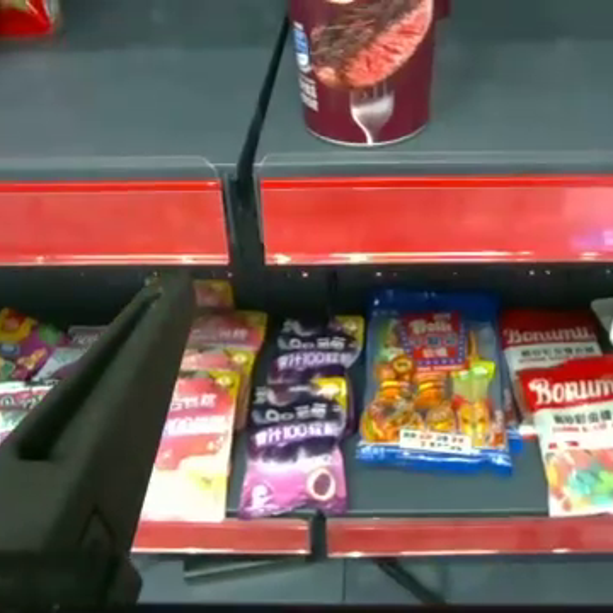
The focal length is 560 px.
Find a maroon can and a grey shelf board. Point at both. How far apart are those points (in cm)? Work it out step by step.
Maroon can: at (363, 40), depth ≈ 23.1 cm
Grey shelf board: at (608, 85), depth ≈ 30.4 cm
Difference in the image plane ≈ 13.4 cm
Depth difference = 30.4 - 23.1 = 7.3 cm
Straight-line distance = √(difference in the image plane² + depth difference²) = √(13.4² + 7.3²) = 15.3 cm
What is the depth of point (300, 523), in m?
0.56
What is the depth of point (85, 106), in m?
0.30
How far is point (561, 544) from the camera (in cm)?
57.1
